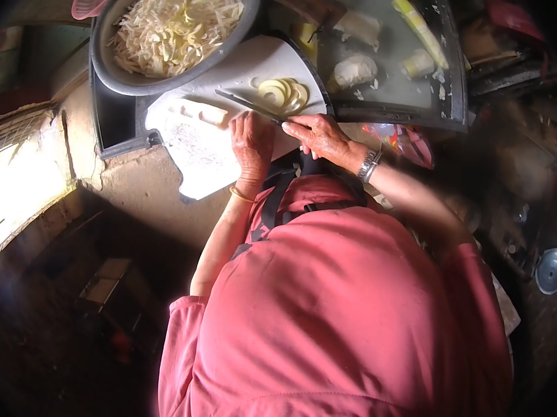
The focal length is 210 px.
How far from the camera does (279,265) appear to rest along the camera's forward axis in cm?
19.9

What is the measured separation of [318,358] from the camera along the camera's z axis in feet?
0.396

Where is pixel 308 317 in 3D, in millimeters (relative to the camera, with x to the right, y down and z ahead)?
(24, 84, 148)

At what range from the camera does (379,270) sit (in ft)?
0.493

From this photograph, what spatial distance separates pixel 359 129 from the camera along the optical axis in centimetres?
114.5

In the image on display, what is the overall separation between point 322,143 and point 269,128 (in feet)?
0.399

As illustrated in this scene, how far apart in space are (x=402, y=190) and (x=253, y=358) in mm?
277

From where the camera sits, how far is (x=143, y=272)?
138.3 cm

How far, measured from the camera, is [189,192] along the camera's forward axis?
18.67 inches

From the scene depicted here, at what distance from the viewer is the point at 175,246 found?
141.5 cm

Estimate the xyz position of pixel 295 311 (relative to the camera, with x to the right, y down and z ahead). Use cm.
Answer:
(1.4, 8.1, 15.3)

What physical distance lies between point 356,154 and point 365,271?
0.667ft

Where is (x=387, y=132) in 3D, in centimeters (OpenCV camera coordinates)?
(53.2, -37.0, 89.9)

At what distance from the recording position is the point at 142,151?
1155mm

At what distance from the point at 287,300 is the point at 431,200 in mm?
241

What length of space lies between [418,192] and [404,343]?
220 mm

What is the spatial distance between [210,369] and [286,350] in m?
0.078

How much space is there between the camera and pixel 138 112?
42.8 centimetres
